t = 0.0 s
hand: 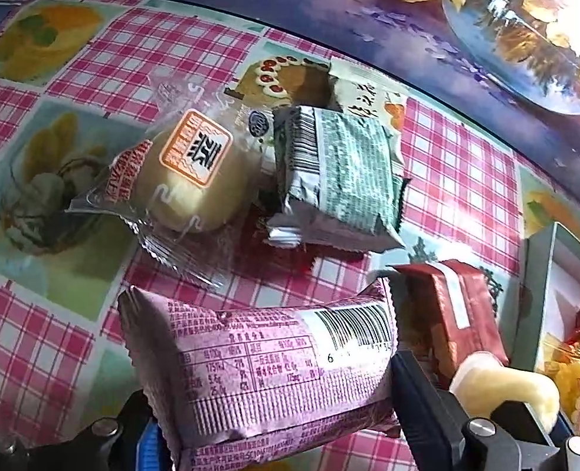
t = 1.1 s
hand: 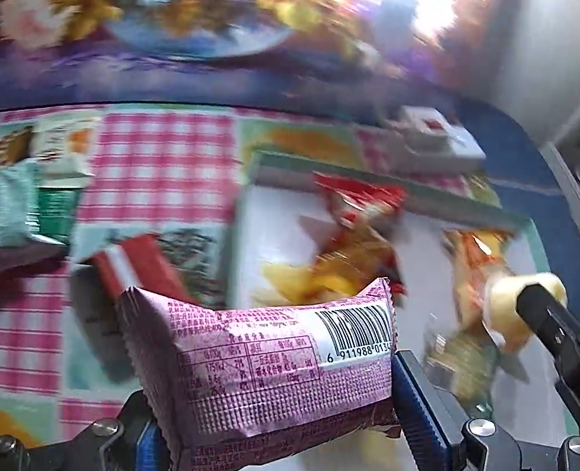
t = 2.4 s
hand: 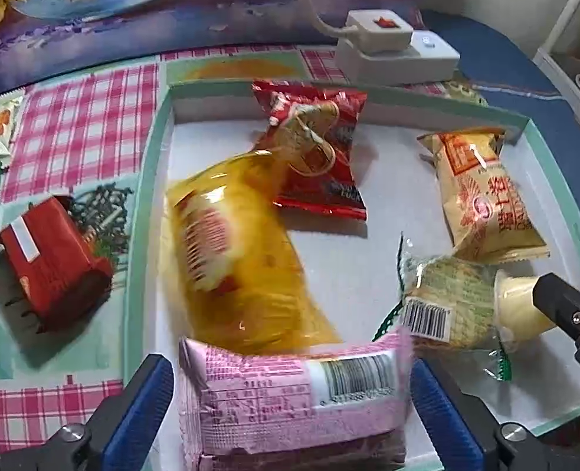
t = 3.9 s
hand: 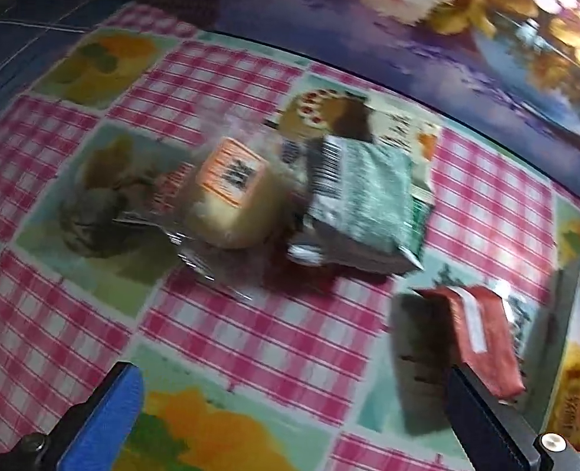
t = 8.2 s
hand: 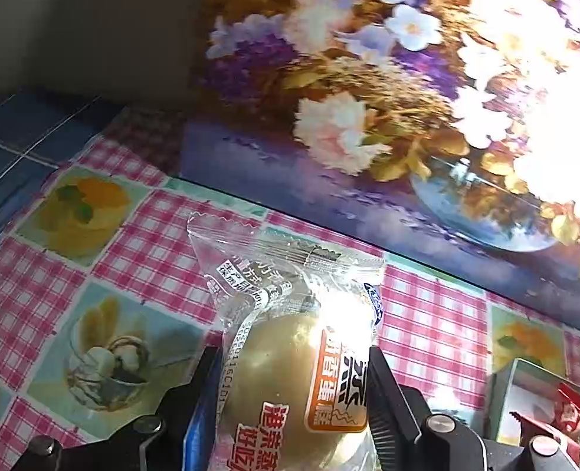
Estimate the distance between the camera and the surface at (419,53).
26.2cm
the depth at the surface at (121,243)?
31.9cm
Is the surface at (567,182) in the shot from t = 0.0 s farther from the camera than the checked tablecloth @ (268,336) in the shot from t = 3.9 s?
yes
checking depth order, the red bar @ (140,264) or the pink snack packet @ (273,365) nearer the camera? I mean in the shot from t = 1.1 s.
the pink snack packet
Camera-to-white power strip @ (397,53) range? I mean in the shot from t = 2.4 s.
27.1cm
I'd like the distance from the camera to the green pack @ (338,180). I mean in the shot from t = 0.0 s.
16.1cm
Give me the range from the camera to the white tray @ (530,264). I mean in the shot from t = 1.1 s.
31.8cm
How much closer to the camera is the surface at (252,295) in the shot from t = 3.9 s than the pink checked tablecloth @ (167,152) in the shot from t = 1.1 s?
9.1cm
